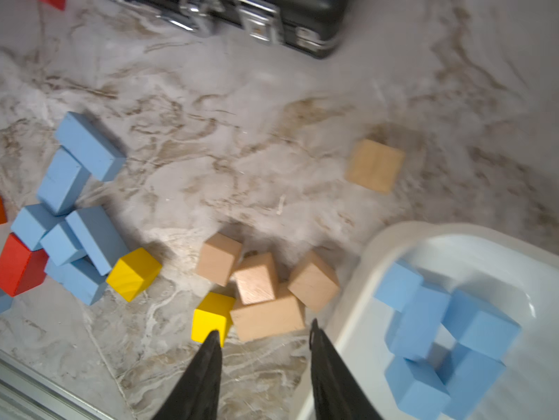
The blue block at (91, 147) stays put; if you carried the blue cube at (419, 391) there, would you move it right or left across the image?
left
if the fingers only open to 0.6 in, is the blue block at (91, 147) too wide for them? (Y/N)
Y
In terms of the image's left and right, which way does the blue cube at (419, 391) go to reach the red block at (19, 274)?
left
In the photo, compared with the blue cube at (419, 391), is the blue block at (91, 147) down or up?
up
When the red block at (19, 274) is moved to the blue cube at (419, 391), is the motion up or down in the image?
down
